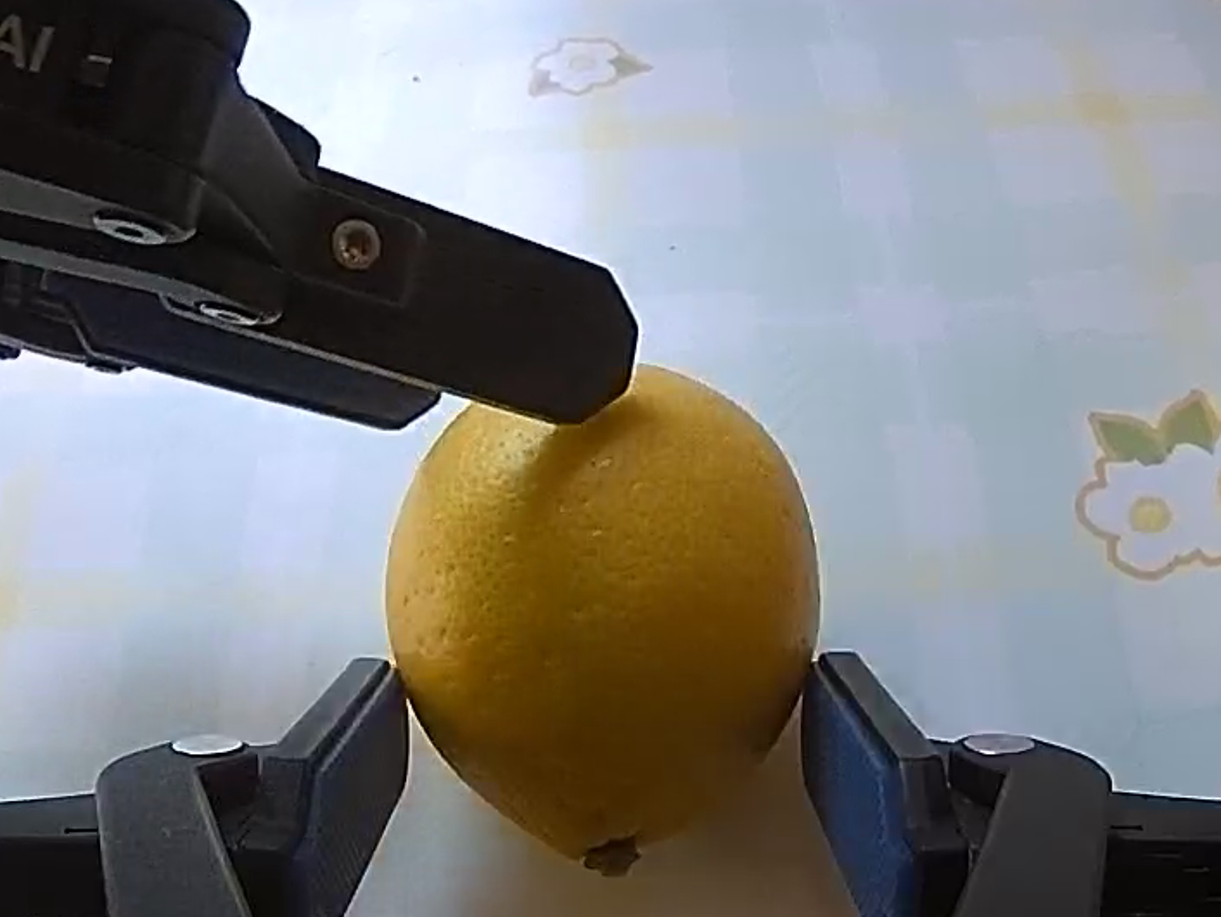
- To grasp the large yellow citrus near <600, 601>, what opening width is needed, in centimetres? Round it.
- Approximately 4 cm
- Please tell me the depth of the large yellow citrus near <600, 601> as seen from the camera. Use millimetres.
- Approximately 122 mm
